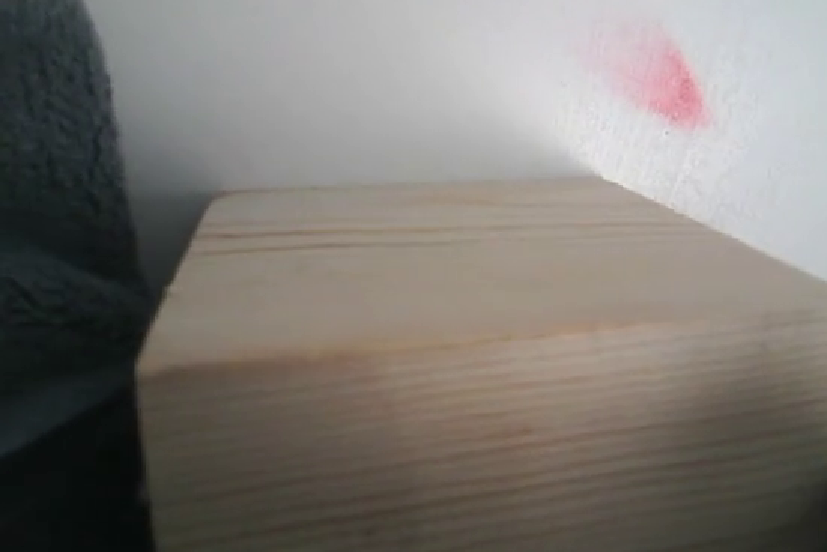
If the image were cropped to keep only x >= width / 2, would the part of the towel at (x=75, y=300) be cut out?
Yes
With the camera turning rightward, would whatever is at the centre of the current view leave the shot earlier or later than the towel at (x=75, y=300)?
Later
